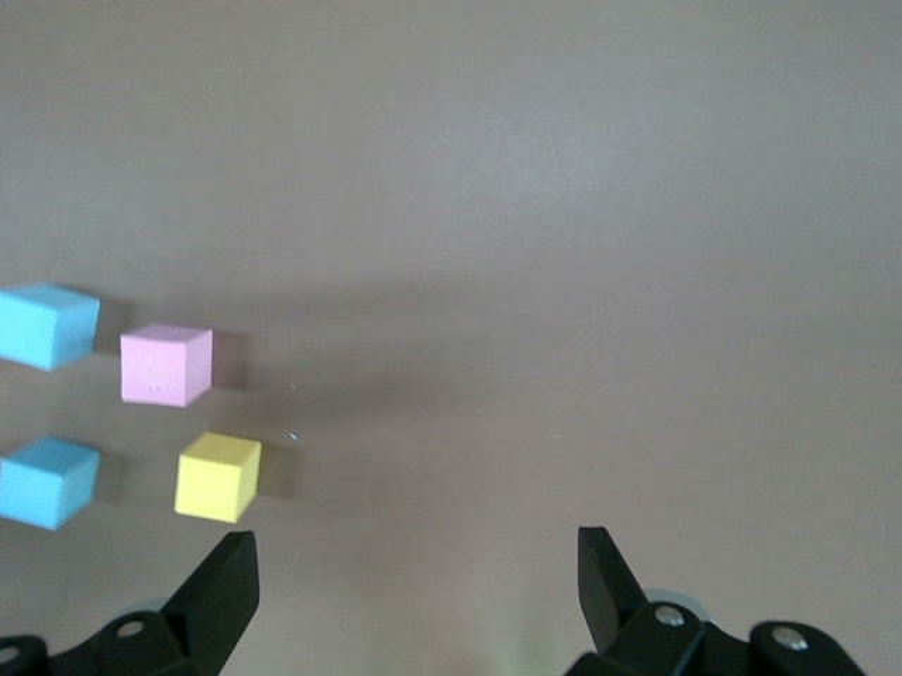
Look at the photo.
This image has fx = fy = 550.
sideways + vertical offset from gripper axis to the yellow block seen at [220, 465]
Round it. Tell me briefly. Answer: Shift 21 cm to the left and 10 cm down.
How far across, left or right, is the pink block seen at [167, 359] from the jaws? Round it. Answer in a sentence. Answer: The left/right displacement of the pink block seen at [167, 359] relative to the tool tip is 25 cm to the left.
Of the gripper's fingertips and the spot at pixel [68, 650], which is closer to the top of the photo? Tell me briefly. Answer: The gripper's fingertips are nearer the top of the photo than the spot at pixel [68, 650].
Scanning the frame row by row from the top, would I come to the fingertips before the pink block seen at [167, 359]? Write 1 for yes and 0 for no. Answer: 0.
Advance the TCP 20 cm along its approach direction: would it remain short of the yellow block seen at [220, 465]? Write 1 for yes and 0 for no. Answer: 1
